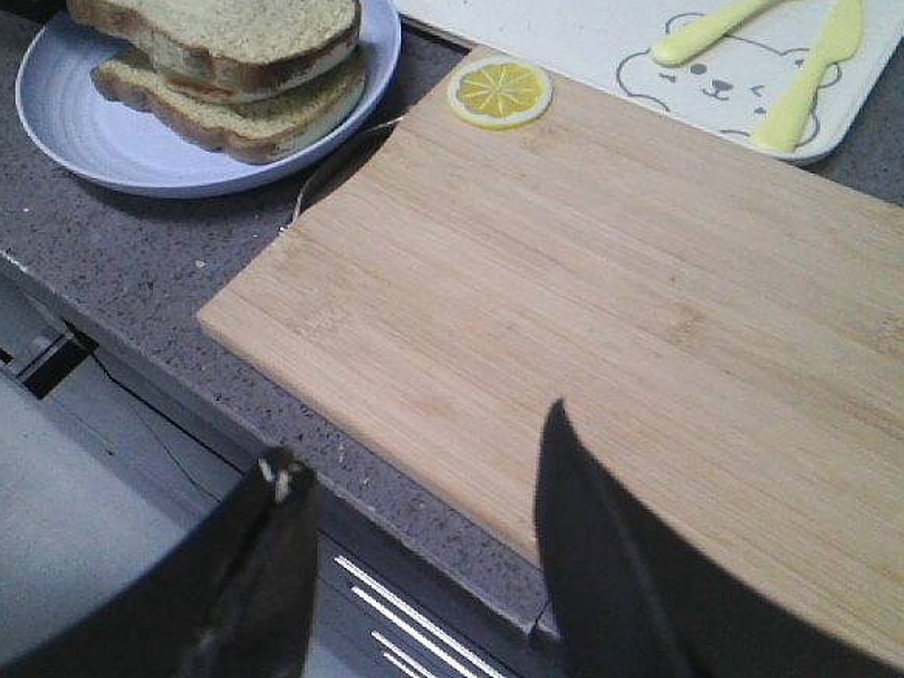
depth of the sandwich @ (x=234, y=82) (inches) = 15
EE vertical move in image to aim at the sandwich @ (x=234, y=82) = up
the sandwich @ (x=234, y=82) left/right of gripper = left
